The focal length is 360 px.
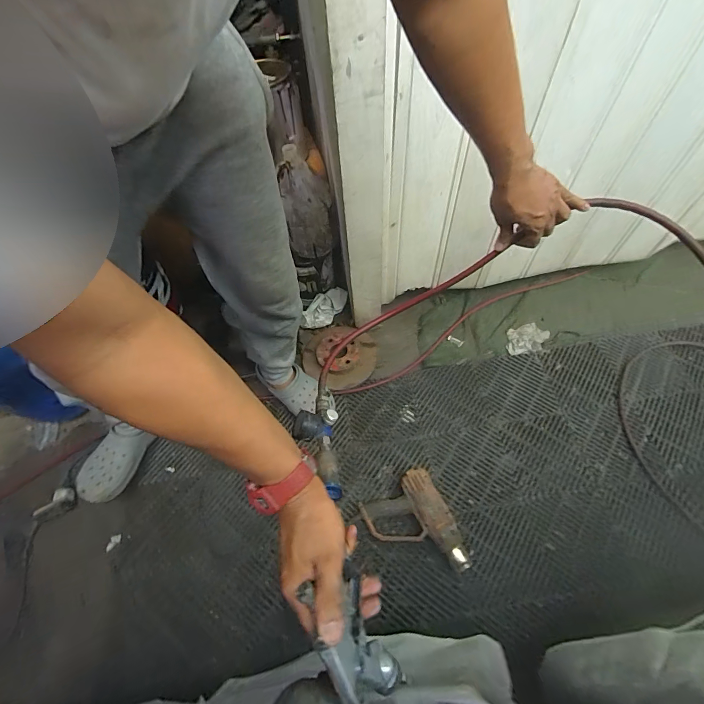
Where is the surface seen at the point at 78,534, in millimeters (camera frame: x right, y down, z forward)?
(-687, 457, 929)

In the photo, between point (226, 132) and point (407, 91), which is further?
point (407, 91)

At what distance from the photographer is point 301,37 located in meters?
0.939

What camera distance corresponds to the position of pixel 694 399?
98.7 cm

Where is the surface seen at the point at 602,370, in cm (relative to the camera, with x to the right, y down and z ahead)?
(73.8, 5.3, 104.5)

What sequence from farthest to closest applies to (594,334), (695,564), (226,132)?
(594,334), (695,564), (226,132)

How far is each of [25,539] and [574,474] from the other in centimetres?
140.1

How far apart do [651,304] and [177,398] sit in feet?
4.686

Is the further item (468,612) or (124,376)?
(468,612)

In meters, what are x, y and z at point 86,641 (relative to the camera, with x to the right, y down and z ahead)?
(-0.585, 0.639, 0.822)

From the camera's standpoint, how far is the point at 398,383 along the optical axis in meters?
1.074

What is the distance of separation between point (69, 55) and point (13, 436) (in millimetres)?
1305

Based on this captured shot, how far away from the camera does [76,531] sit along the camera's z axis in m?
0.932

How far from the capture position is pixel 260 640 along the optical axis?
0.787m

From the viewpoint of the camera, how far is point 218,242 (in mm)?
574

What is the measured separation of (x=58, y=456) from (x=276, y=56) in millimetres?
1240

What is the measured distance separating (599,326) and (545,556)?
702 mm

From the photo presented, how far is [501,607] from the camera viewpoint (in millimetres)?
797

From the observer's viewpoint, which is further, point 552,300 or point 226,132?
point 552,300

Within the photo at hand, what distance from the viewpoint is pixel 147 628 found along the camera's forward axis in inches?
32.50

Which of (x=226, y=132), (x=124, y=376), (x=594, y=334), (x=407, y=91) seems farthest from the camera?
(x=594, y=334)

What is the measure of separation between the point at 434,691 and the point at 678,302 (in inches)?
49.10

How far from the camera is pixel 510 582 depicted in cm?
82.6
